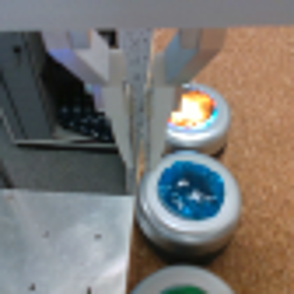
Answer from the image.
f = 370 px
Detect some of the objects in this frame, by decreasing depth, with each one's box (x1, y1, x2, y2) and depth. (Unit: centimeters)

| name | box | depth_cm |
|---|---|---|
| metal plate | [0, 189, 133, 294] | 70.9 |
| round silver tin | [164, 84, 231, 154] | 26.7 |
| round silver tin | [136, 150, 242, 256] | 22.1 |

